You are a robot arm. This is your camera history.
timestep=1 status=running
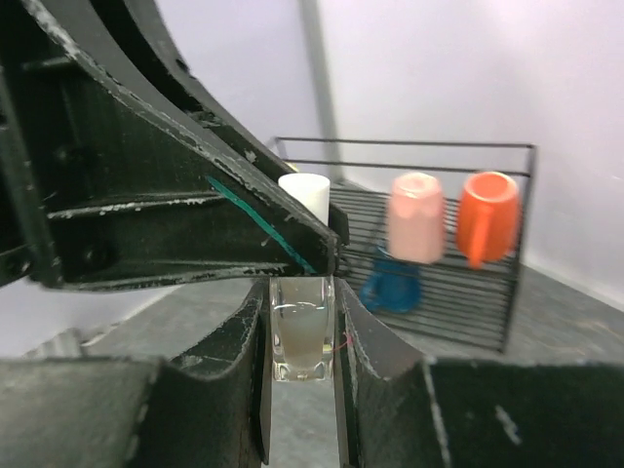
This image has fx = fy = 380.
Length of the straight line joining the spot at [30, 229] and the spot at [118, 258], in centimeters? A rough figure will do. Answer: 2 cm
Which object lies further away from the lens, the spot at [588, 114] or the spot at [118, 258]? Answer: The spot at [588, 114]
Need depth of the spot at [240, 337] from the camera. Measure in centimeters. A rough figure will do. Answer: 9 cm
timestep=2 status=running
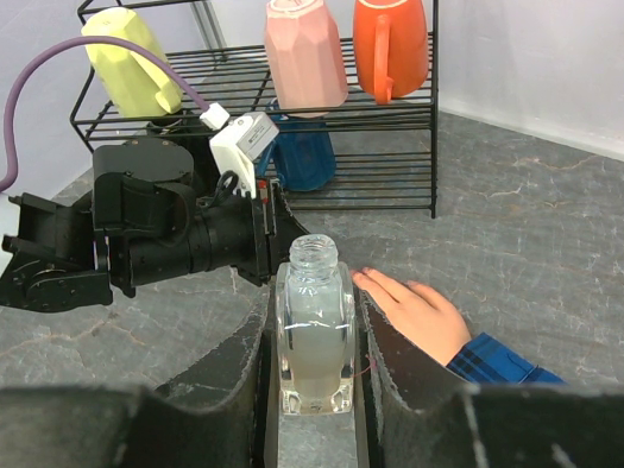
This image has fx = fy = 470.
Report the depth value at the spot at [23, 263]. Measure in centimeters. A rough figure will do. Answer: 33 cm
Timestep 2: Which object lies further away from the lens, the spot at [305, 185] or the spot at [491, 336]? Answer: The spot at [305, 185]
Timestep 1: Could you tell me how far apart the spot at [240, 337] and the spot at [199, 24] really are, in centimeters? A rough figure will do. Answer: 75 cm
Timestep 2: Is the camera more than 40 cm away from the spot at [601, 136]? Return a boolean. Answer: True
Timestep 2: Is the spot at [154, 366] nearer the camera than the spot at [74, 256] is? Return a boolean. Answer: False
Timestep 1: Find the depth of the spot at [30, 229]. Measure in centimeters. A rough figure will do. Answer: 10 cm
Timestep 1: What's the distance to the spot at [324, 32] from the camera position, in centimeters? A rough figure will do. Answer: 83 cm
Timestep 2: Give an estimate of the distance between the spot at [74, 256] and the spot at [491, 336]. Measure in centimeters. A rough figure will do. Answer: 39 cm
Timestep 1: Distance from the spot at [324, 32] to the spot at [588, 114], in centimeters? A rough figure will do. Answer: 55 cm
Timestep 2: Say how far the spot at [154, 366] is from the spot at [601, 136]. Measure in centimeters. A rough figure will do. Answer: 63 cm
